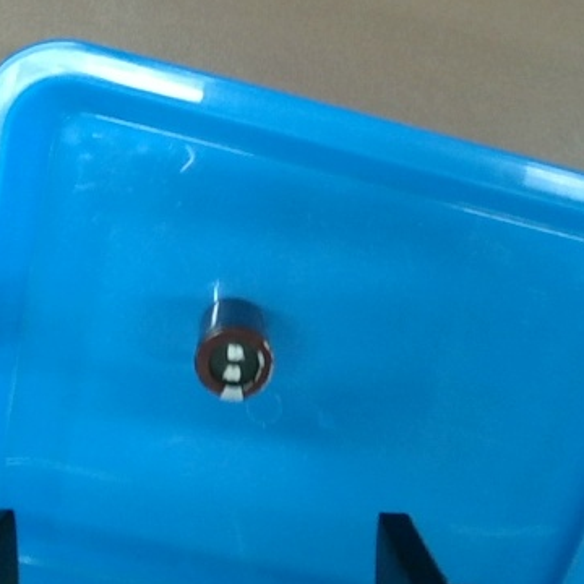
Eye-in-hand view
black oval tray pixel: can't see any black oval tray
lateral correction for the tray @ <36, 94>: left
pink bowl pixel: not in view
